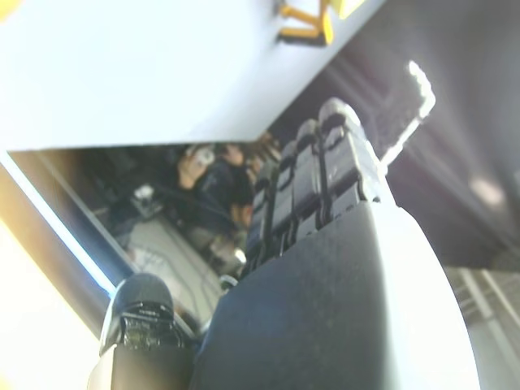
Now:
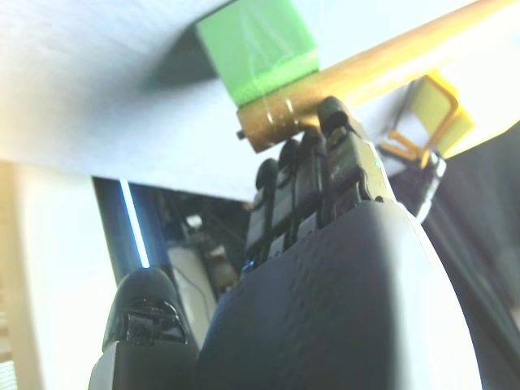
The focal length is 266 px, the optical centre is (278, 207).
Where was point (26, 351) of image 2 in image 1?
out of view
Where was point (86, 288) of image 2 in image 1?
[1, 285]
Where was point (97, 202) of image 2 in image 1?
out of view
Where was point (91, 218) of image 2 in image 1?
out of view
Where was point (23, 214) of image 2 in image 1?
out of view
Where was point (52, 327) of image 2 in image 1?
out of view
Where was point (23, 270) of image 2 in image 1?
out of view
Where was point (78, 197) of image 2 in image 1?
out of view
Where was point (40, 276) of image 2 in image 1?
out of view
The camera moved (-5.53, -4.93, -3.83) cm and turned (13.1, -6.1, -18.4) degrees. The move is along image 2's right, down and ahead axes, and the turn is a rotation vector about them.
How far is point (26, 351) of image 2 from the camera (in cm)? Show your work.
Same point in image 1: out of view, so can't triangulate
Depth ~ 32.8 cm
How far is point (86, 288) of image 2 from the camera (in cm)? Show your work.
Same point in image 1: (1, 285)
Lens distortion: too large to triangulate
Depth ~ 35.8 cm
